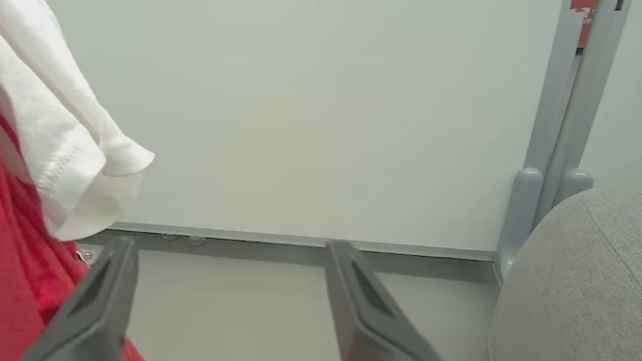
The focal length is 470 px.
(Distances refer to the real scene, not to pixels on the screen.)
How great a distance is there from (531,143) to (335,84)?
30.8 centimetres

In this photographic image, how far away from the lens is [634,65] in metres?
0.74

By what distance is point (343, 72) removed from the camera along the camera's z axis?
0.77 metres

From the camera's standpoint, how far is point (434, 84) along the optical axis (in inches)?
30.23

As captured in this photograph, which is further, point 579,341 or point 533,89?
point 533,89

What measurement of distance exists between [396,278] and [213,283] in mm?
350

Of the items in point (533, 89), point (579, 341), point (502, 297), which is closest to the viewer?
point (579, 341)

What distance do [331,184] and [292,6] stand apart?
11.90 inches

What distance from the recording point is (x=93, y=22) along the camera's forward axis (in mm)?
753

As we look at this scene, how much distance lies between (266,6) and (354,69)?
0.17 m

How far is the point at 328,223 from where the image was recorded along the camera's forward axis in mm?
886

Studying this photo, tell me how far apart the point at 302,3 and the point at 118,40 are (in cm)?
31.5

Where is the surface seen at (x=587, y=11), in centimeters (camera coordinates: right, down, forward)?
(34.7, -22.3, 71.9)

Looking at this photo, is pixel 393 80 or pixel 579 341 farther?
pixel 393 80

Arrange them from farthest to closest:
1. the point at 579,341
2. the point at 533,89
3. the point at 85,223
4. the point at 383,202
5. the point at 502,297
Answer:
the point at 383,202 > the point at 533,89 > the point at 502,297 > the point at 579,341 > the point at 85,223

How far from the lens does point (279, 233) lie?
90.3cm

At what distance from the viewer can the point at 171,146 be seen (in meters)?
0.84

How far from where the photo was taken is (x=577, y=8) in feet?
2.35

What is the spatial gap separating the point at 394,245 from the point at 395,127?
22.4cm

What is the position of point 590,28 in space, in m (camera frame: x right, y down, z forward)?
(0.356, -0.203, 0.726)

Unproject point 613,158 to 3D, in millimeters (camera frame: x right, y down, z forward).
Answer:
(425, -30, 795)

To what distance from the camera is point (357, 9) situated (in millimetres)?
729

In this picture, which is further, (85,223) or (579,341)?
(579,341)
